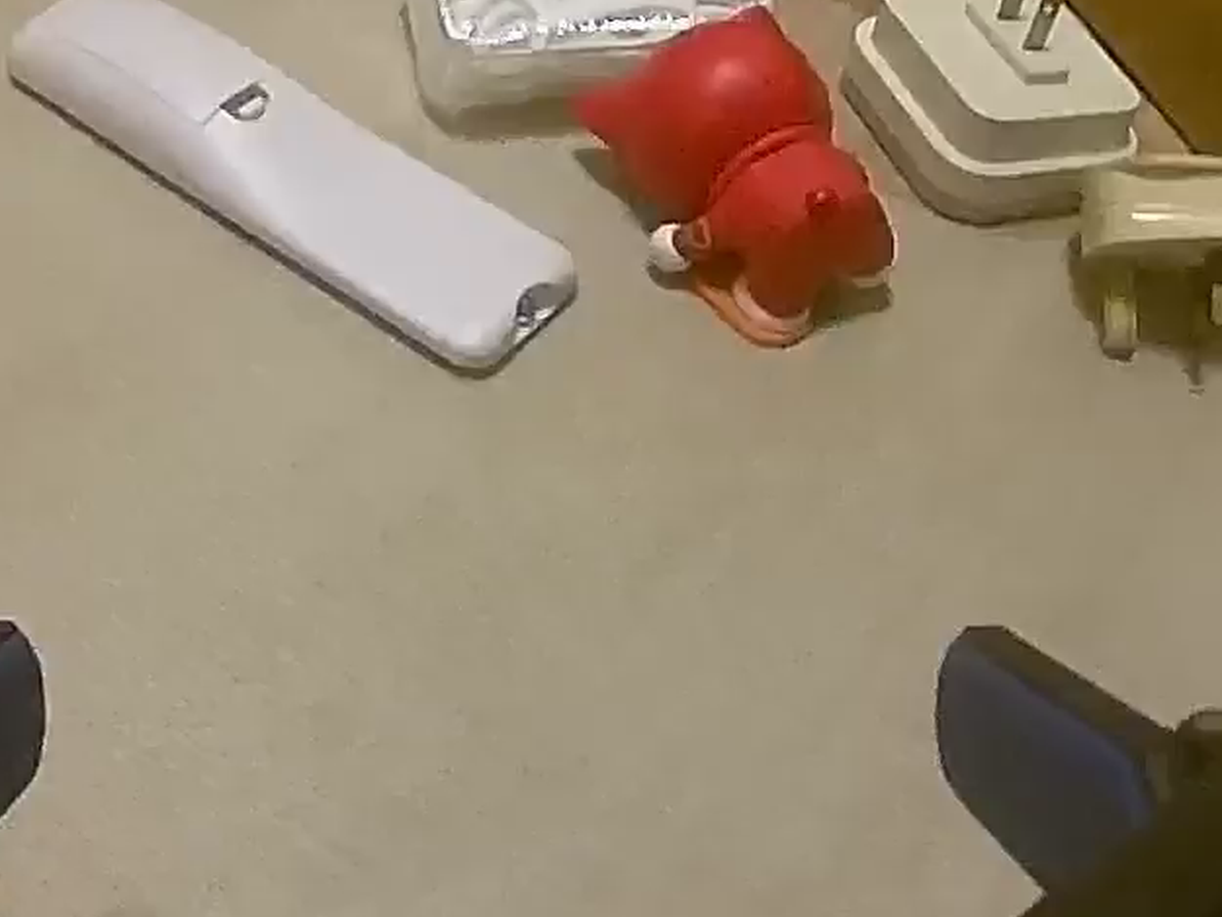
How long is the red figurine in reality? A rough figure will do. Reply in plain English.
Somewhere around 0.07 metres.

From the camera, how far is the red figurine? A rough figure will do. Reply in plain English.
The camera is 0.30 metres from the red figurine.

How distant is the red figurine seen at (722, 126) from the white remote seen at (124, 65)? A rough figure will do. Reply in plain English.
Roughly 0.13 metres.

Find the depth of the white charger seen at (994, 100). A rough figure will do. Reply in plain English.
0.33 metres, roughly.

